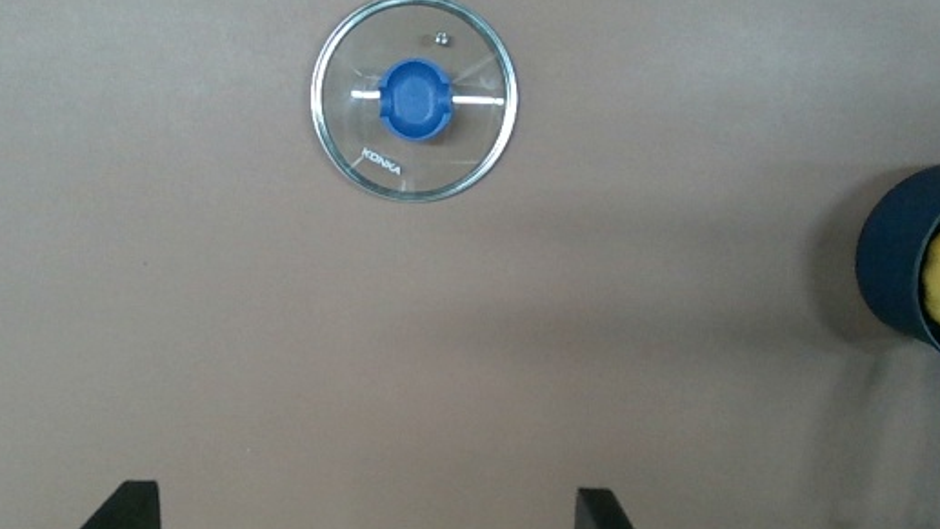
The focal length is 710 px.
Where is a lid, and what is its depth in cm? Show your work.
Pixel: (413, 91)
Edge pixels: (311, 98), (517, 98)
Apparent span = 517 - 311 = 206 px
Actual span ≈ 17.4 cm
Depth = focal length · actual span / apparent span = 710 · 17.4 / 206 = 60.0 cm
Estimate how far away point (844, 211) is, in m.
0.626
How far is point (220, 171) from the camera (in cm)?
61.1
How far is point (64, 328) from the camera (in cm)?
63.7
